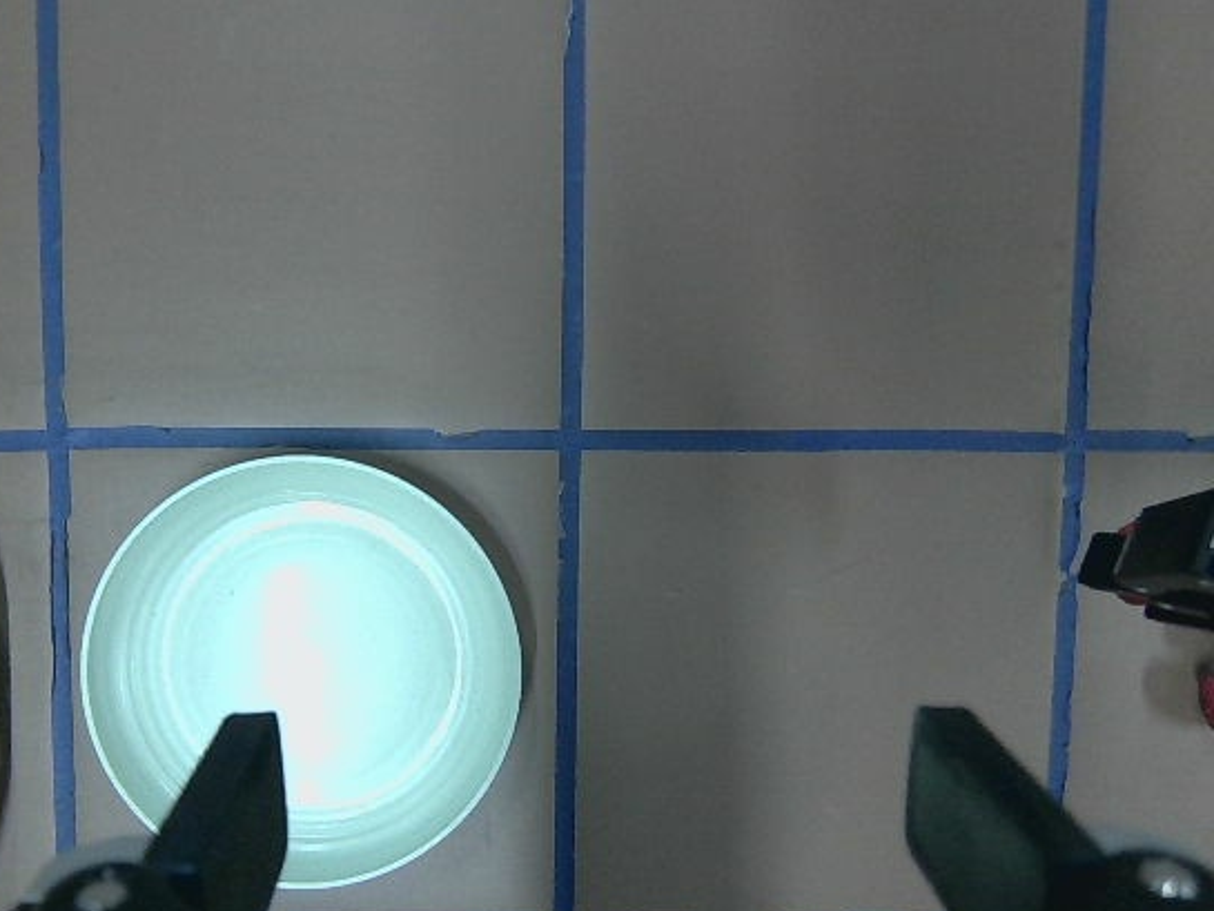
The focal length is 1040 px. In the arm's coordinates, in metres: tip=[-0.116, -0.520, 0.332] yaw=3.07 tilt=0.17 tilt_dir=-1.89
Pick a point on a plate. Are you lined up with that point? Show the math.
Plate: pixel (301, 584)
Where the gripper would land: (533, 541)
Error right in the picture: about -0.108 m
Error up in the picture: about -0.018 m
Picture right, in the arm's axes = (cos(yaw), sin(yaw)) = (cos(3.07), sin(3.07)) = (-0.997, 0.072)
Picture up, in the arm's axes = (-sin(yaw), cos(yaw)) = (-0.072, -0.997)
Move = error right * picture right + error up * picture up = -0.108 * (-0.997, 0.072) + (-0.018) * (-0.072, -0.997) = (0.109, 0.010) m
New position = tip + move = (-0.116, -0.520) + (0.109, 0.010) = (-0.007, -0.510) m
Length of the move = sqrt(0.109^2 + 0.010^2) = 0.109 m
Lined up (within 0.02 m)? 0.109 >= 0.02, so no
